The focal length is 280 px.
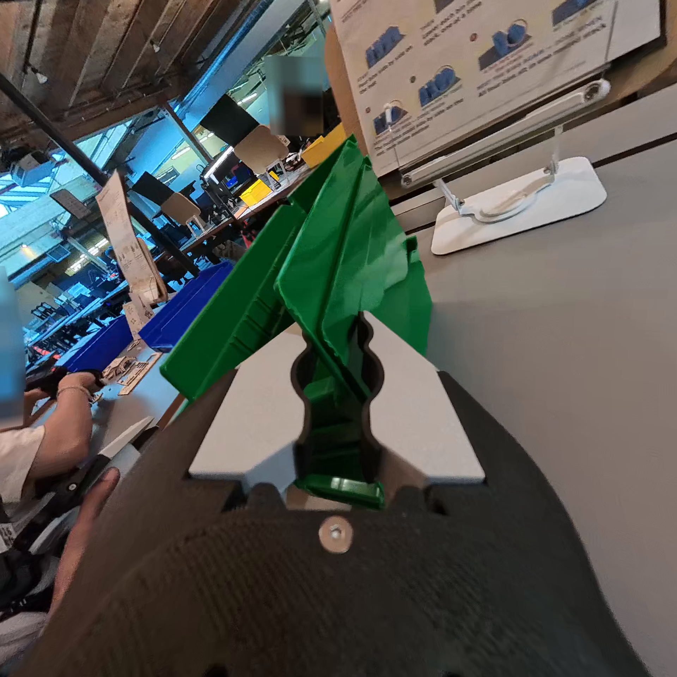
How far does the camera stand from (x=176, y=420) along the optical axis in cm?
7.6

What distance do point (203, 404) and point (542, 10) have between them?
17.79 inches

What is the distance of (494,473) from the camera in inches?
2.51

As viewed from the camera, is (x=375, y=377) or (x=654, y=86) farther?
(x=654, y=86)

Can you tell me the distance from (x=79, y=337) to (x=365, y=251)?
21.132 ft

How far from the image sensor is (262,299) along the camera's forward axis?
246 mm

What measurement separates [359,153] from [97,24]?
638.6 cm

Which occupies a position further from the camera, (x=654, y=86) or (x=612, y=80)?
(x=654, y=86)

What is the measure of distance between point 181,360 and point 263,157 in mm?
2166

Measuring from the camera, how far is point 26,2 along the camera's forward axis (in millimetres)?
3157

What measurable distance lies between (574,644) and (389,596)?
25 millimetres

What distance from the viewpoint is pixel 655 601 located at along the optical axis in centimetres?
15.6

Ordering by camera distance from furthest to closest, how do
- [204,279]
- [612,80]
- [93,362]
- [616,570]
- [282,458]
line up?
[93,362]
[204,279]
[612,80]
[616,570]
[282,458]

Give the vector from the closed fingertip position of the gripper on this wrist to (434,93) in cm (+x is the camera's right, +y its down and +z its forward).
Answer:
(11.5, -27.8, 18.7)

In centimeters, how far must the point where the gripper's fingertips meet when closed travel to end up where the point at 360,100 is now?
38.6

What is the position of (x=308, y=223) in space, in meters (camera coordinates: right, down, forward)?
(-0.015, -0.059, 0.147)

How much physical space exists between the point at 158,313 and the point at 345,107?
78.0 cm

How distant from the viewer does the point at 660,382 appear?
21.6 cm

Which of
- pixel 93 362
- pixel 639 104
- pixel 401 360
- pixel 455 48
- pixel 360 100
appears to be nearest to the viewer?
pixel 401 360

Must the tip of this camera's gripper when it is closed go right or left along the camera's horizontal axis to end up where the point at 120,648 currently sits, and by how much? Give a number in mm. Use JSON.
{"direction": "left", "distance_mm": 29}

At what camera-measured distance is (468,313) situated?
362 millimetres

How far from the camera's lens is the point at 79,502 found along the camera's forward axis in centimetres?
30.0

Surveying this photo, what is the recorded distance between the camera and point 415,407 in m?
0.080

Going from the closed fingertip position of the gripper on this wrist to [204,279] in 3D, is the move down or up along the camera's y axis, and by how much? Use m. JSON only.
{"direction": "up", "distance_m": 0.186}

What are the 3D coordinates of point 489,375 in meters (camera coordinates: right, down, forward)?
(0.155, 0.038, 0.293)

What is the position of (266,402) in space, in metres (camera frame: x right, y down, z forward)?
(-0.021, 0.018, 0.082)
